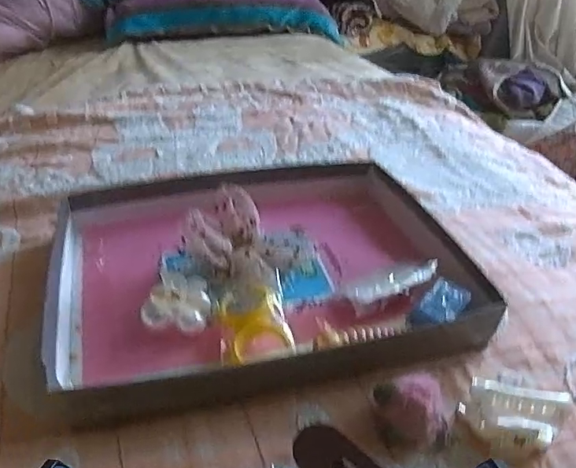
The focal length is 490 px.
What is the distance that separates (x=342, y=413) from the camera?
0.28 m

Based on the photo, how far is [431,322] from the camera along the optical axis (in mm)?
314

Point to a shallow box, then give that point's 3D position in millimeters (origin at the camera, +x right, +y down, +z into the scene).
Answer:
(271, 375), at (-9, 80, 267)

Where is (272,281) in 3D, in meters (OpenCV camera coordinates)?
(-0.011, 0.033, 0.336)

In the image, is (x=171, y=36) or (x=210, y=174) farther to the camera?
(x=171, y=36)

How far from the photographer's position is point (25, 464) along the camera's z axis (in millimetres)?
221

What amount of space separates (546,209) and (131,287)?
462 millimetres

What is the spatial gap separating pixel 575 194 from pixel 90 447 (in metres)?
0.63

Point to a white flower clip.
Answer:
(176, 304)

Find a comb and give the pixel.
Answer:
(365, 332)

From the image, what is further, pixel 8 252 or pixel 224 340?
pixel 8 252

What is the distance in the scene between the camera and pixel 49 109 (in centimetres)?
66.4

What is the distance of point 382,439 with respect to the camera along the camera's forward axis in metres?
0.26

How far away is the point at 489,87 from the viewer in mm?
1517

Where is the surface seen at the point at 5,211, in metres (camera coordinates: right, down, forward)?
(-0.287, -0.035, 0.439)

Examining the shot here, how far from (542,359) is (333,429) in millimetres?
190

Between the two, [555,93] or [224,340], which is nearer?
[224,340]

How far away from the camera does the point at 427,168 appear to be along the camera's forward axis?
0.58 m

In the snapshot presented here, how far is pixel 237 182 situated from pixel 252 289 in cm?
15.5

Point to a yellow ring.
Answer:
[252, 332]

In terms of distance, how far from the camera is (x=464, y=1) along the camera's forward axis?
1668 mm

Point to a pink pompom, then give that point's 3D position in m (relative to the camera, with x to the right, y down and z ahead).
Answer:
(412,410), at (0.071, 0.097, 0.252)

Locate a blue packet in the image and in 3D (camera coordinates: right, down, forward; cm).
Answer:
(444,302), at (11.0, 4.5, 32.6)
